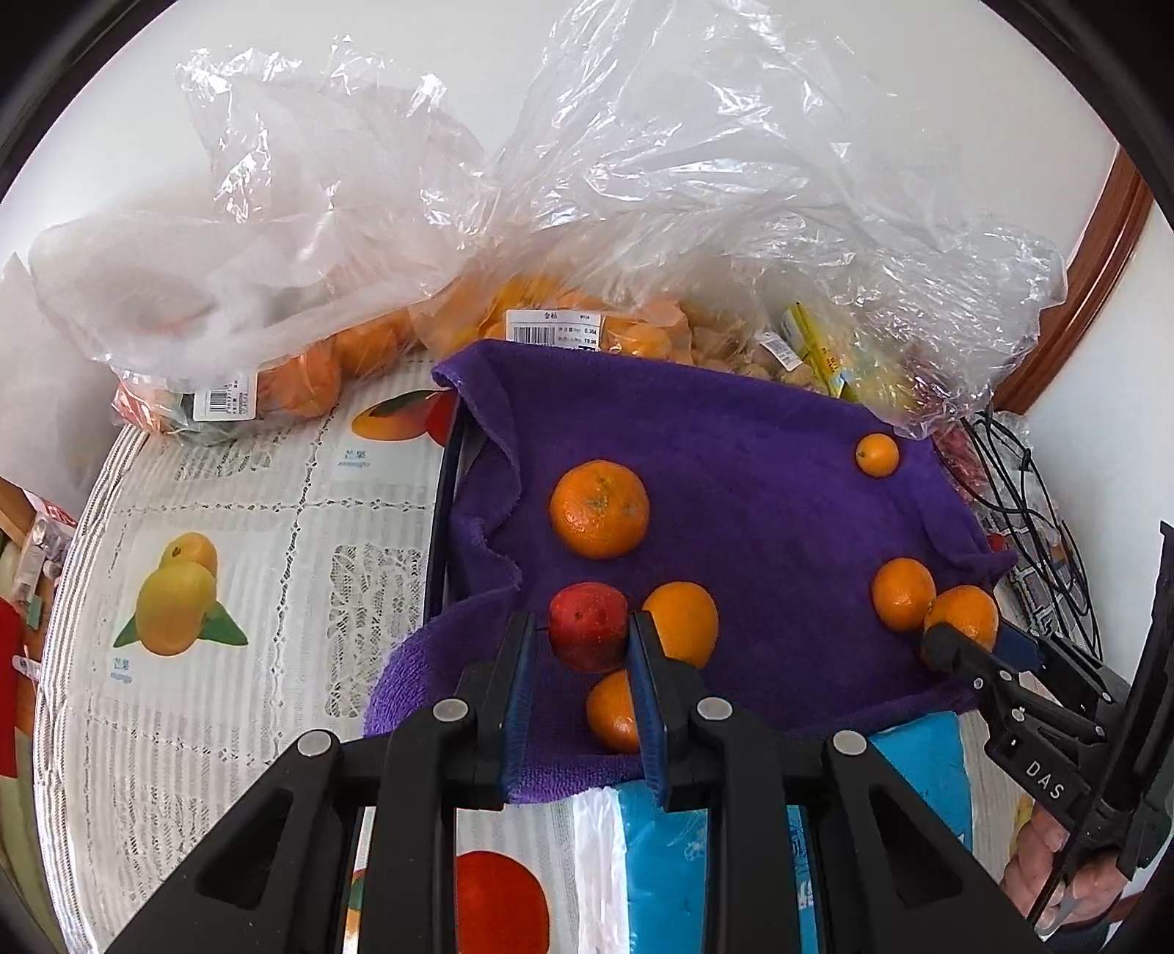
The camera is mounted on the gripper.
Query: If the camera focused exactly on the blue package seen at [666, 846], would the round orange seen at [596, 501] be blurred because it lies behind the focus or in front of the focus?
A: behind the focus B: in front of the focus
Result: A: behind the focus
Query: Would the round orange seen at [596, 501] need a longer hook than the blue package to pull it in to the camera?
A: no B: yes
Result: B: yes
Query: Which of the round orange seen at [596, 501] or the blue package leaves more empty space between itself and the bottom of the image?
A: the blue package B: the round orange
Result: B: the round orange
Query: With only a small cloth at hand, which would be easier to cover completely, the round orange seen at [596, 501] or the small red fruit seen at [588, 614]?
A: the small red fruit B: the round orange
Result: A: the small red fruit
